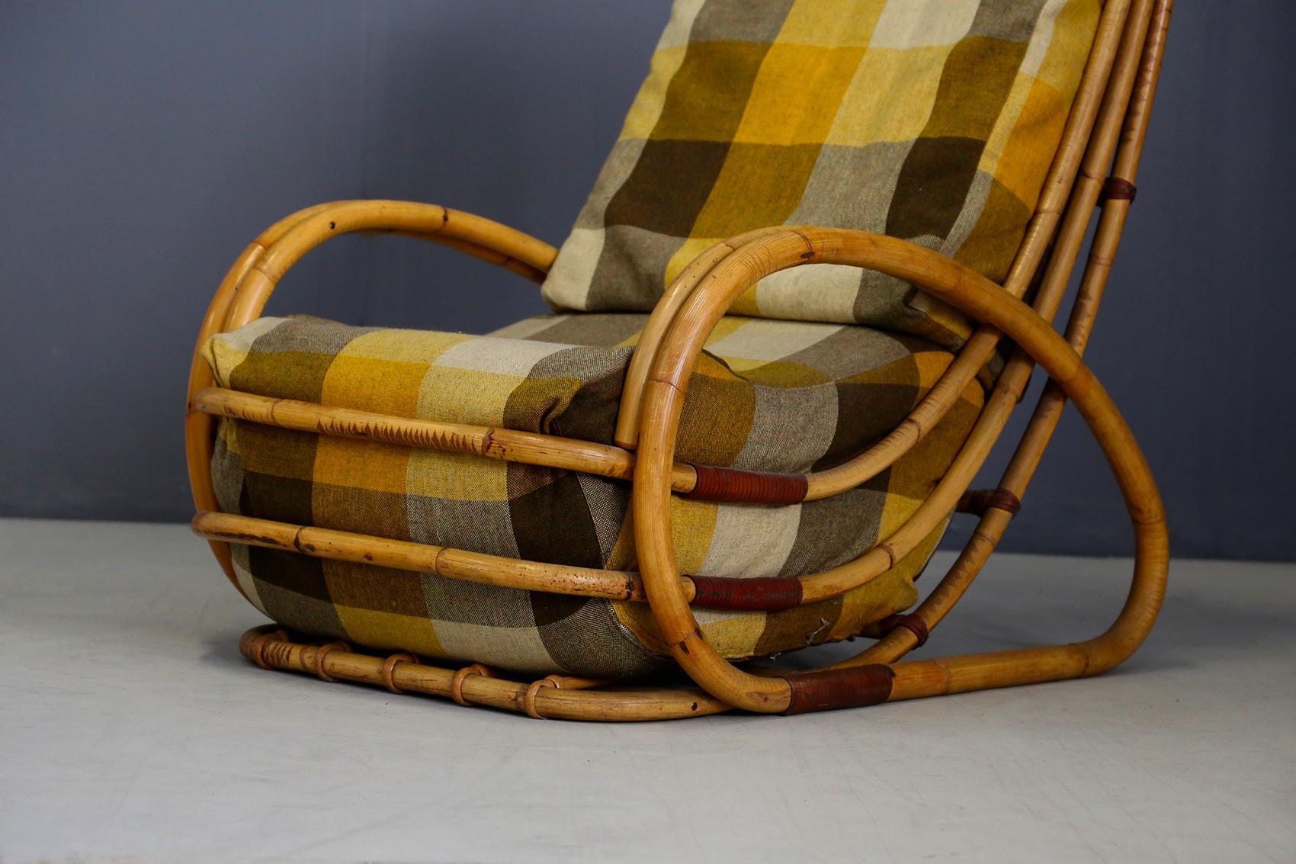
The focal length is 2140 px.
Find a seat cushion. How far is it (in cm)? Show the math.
Position in the image: (566, 509)
Edge pixels: (216, 489), (942, 470)
Span in the image = sqrt((942 - 216)**2 + (489 - 470)**2) = 726 px
Real span ~ 75.5 cm
Depth = focal length * real span / span in the image = 2140 * 75.5 / 726 = 222.5 cm
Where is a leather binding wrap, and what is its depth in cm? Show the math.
Position in the image: (748, 486)
Edge pixels: (686, 492), (805, 489)
Span in the image = sqrt((805 - 686)**2 + (492 - 489)**2) = 119 px
Real span ~ 12.2 cm
Depth = focal length * real span / span in the image = 2140 * 12.2 / 119 = 219.4 cm
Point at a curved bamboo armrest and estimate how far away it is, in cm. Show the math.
Position in the image: (972, 305)
Edge pixels: (642, 425), (1155, 488)
Span in the image = sqrt((1155 - 642)**2 + (488 - 425)**2) = 517 px
Real span ~ 53.7 cm
Depth = focal length * real span / span in the image = 2140 * 53.7 / 517 = 222.3 cm
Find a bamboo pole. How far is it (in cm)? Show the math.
Position in the image: (421, 558)
Edge pixels: (192, 523), (690, 593)
Span in the image = sqrt((690 - 192)**2 + (593 - 523)**2) = 503 px
Real span ~ 50.9 cm
Depth = focal length * real span / span in the image = 2140 * 50.9 / 503 = 216.6 cm
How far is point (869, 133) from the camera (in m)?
2.656
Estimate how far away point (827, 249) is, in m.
2.202
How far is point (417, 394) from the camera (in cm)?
217.2
